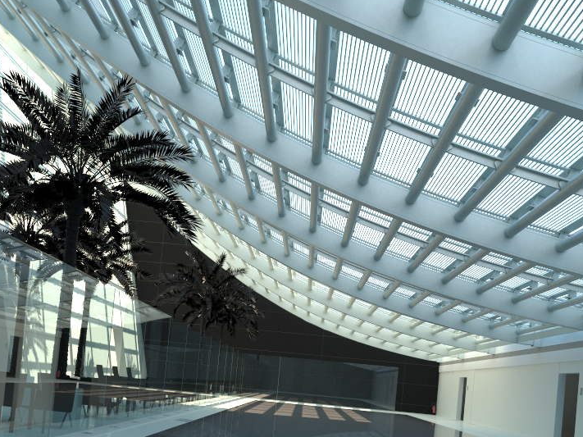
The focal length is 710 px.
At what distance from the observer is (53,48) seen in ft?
66.8

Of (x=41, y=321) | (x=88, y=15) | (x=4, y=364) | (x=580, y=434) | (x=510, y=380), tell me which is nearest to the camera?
(x=4, y=364)

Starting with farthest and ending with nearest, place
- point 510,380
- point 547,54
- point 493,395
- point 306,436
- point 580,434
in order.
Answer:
point 493,395 → point 510,380 → point 580,434 → point 306,436 → point 547,54

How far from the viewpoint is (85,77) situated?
67.9ft

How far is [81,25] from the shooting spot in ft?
48.1

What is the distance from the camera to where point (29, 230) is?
20.1 metres

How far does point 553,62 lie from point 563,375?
57.8 feet

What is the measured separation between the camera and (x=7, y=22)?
70.3 feet

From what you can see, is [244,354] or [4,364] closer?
[4,364]

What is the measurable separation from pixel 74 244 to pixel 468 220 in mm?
7657

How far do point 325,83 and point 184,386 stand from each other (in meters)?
13.8

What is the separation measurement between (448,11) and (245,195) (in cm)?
1271

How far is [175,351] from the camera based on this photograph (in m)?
20.0

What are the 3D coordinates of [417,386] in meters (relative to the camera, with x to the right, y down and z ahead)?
(7.75, 10.18, 42.98)

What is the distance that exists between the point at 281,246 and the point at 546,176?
1580cm

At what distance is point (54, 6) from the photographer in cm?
1477

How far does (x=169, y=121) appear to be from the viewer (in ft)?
64.1

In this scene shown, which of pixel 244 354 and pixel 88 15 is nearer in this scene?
pixel 88 15

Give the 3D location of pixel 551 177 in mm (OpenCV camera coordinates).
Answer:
(3730, -549, 10782)

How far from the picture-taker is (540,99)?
7709 mm

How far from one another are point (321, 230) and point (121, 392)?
7.75 m

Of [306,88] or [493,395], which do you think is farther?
[493,395]

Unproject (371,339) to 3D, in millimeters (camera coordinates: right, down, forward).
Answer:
(4853, 7265, 43155)
